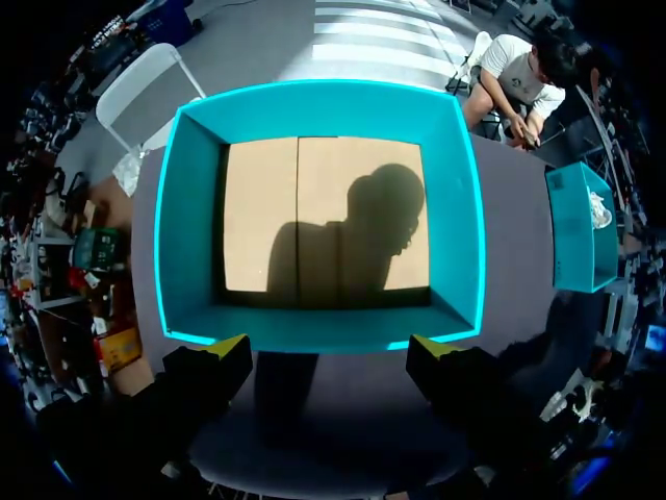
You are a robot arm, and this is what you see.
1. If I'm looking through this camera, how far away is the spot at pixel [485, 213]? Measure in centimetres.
roughly 34.0 centimetres
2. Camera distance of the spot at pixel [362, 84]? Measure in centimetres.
roughly 20.0 centimetres
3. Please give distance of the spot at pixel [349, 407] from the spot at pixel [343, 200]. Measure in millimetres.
roughly 369 millimetres
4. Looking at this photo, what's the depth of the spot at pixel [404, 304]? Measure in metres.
roughly 0.333 metres
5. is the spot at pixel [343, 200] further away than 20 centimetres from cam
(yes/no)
yes
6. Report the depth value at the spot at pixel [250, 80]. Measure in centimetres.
roughly 109.1 centimetres
